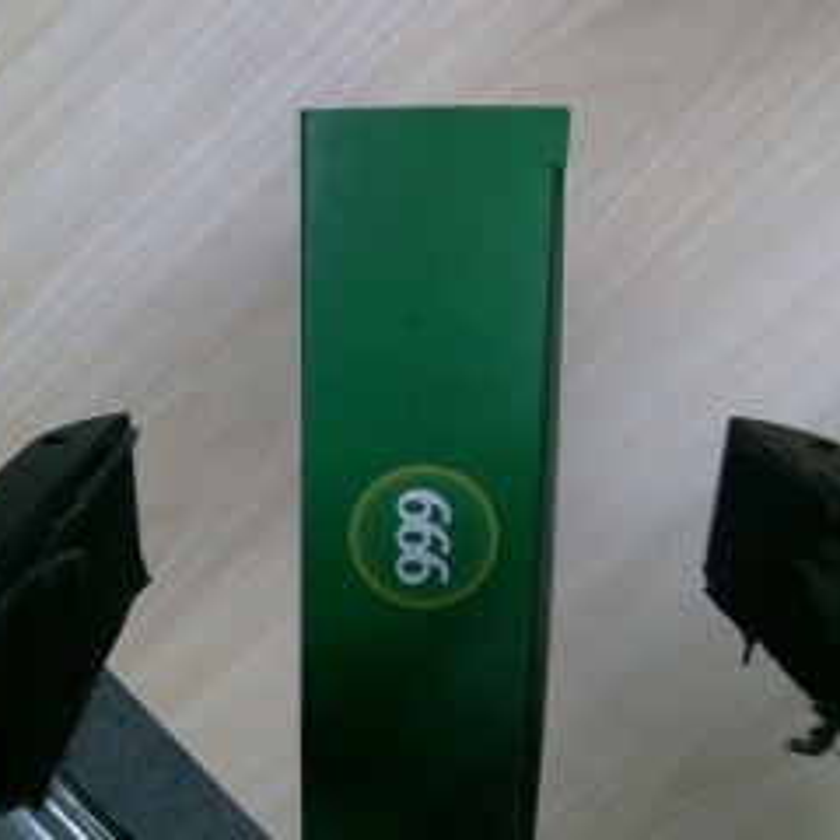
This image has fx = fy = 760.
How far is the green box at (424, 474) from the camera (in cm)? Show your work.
Physical span ≈ 2.7 cm
Edges: (306, 474), (551, 474)
Span in the image = 551 - 306 = 245 px
Distance = focal length × physical span / span in the image = 760 × 2.7 / 245 = 8.4 cm
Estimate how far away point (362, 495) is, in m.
0.085
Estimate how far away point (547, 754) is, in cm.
23.9
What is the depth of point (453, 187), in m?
0.078
